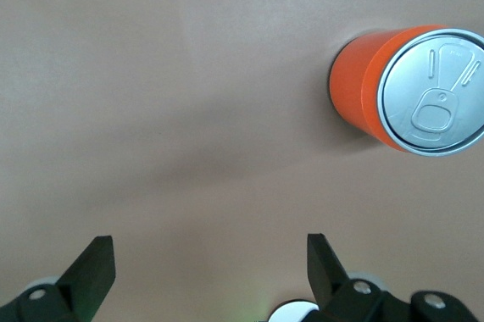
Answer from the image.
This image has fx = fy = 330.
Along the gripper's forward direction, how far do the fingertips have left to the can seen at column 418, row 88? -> Something like 25.8 cm.
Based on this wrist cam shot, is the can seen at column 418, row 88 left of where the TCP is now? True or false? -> false
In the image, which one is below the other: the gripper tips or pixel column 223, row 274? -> In the image, pixel column 223, row 274 is below the gripper tips.
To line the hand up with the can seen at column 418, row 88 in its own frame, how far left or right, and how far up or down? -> Move 24.9 cm to the right and 7.0 cm up.
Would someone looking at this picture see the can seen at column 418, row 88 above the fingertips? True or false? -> True.
